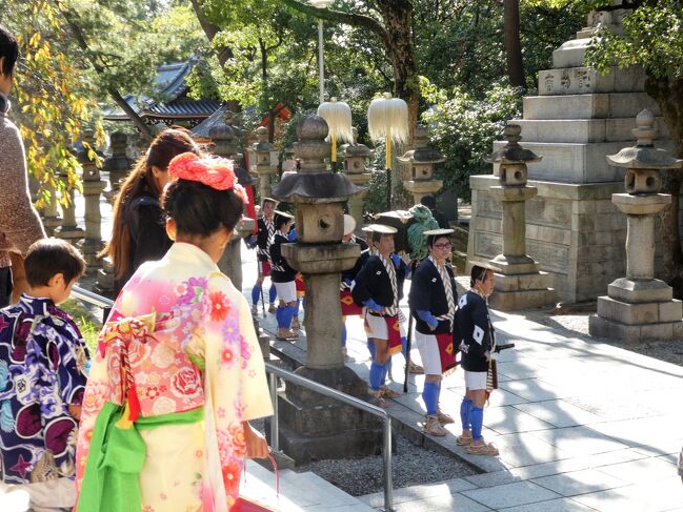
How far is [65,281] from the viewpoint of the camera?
151 inches

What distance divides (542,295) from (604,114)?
2786 millimetres

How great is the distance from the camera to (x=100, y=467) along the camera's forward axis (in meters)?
3.08

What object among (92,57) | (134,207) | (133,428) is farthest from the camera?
(92,57)

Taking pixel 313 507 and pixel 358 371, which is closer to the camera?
pixel 313 507

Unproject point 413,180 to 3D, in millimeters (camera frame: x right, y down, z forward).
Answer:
(998, -1056, 13227)

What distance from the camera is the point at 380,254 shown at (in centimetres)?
814

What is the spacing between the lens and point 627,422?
7.68 m

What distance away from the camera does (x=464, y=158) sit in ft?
57.2

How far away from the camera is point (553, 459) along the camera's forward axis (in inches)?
270

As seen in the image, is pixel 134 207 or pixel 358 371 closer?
pixel 134 207

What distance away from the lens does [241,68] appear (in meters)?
25.1

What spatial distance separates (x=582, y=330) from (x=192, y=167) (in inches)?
356

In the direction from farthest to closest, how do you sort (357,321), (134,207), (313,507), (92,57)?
(92,57) > (357,321) > (313,507) > (134,207)

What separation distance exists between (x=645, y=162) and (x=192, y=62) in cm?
2446

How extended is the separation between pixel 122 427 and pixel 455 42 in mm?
18532

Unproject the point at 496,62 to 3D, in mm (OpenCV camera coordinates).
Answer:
(3358, -4203, 20596)

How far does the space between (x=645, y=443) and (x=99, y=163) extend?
758 centimetres

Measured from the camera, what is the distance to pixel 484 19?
21.4m

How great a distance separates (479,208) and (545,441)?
26.0 ft

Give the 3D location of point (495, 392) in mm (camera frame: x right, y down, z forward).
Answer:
(1375, 1224, 8493)

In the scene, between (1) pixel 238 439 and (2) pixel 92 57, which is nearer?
(1) pixel 238 439

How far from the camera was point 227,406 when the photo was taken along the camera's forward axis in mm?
3094
